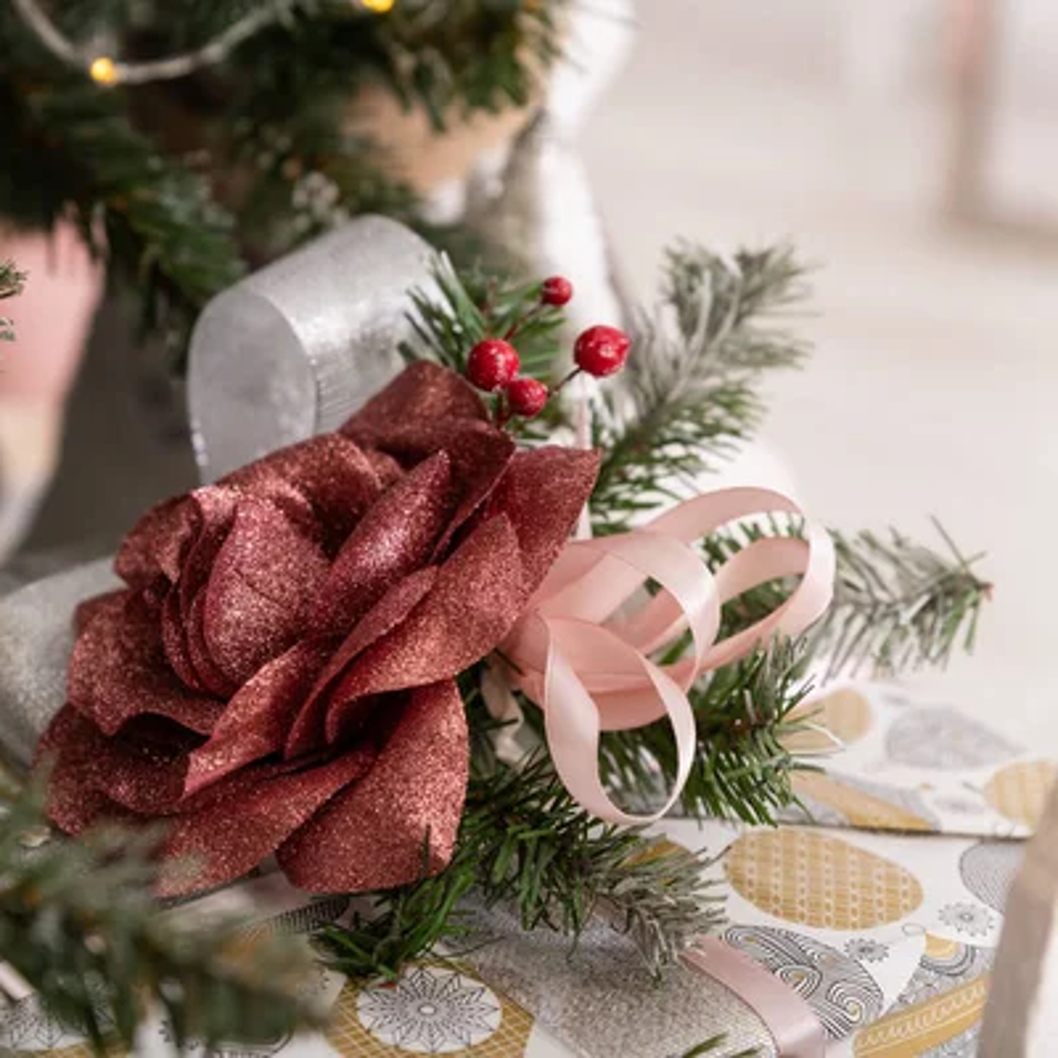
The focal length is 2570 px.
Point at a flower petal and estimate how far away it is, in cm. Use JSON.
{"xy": [437, 628], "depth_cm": 54.4}
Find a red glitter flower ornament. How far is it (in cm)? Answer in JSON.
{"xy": [310, 644], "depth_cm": 55.8}
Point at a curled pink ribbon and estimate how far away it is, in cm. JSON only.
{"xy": [622, 646], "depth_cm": 56.5}
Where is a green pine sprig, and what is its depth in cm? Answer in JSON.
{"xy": [535, 882], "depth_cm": 55.3}
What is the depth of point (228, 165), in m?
0.807
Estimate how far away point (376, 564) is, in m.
0.557
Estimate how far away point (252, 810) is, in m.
0.550
